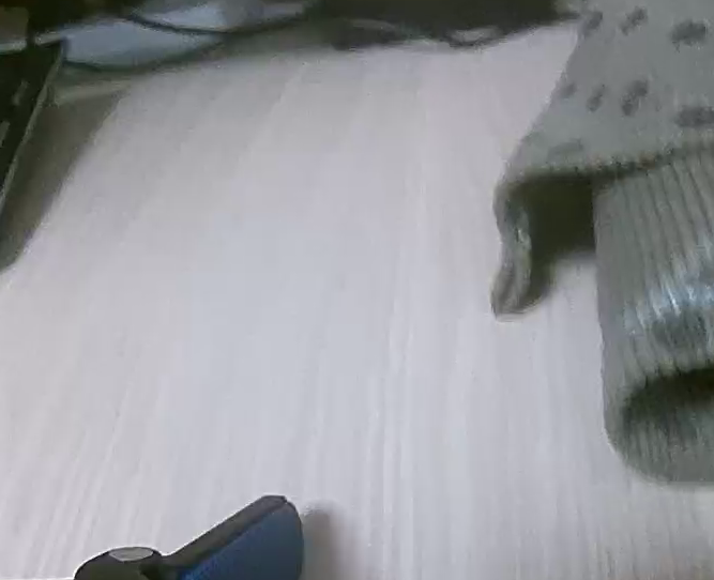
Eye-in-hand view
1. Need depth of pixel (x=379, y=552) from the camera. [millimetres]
Pixel (x=379, y=552) sits about 152 mm away.
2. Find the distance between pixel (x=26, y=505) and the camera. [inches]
Estimated at 7 in.
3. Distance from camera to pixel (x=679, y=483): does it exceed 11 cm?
Yes
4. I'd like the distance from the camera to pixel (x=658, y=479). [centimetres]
Looks like 15 cm.
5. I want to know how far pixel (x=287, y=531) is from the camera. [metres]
It's roughly 0.14 m from the lens.
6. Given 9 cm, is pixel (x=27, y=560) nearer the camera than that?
No
